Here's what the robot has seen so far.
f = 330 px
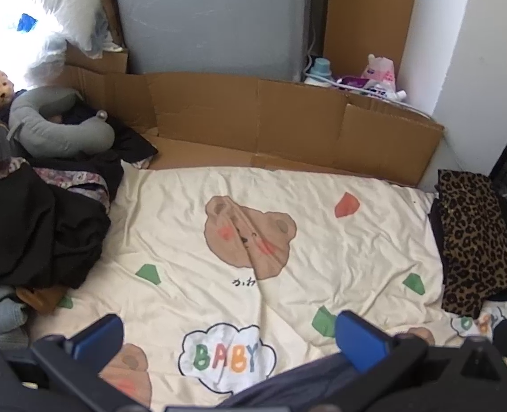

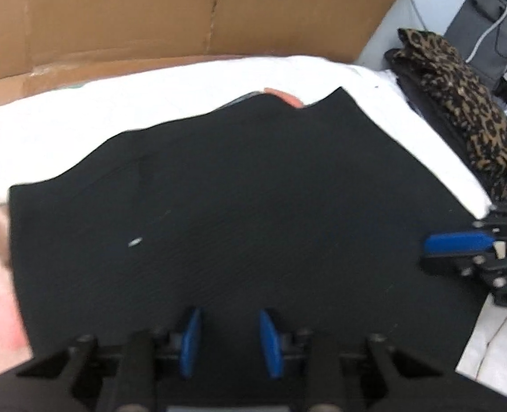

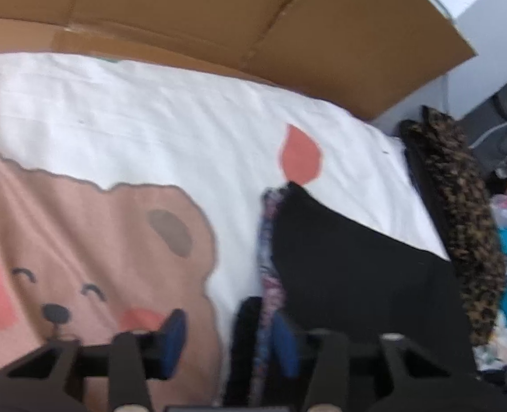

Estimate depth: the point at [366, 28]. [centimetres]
Its depth is about 31.5cm.
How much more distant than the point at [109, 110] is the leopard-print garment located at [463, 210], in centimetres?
About 15.2cm.
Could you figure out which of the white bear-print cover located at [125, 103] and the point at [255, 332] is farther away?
Probably the white bear-print cover located at [125, 103].
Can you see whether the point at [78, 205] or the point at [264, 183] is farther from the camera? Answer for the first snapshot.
I'd go with the point at [264, 183].
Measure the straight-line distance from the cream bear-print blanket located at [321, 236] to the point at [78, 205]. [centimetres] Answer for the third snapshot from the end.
Somewhere around 50.4cm.
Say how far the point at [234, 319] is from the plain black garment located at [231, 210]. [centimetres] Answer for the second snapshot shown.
approx 6.0cm
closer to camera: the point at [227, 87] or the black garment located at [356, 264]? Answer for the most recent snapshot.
The black garment located at [356, 264] is closer.
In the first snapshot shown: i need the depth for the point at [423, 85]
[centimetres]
It's about 70.8cm away.
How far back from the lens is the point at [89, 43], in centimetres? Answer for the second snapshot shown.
28.8cm, roughly.
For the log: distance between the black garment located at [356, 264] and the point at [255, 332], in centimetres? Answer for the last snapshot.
That's roughly 10.8cm.
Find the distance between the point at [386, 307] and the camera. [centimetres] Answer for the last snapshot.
Depth: 24.2cm.
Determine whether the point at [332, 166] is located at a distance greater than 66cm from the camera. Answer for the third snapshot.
no
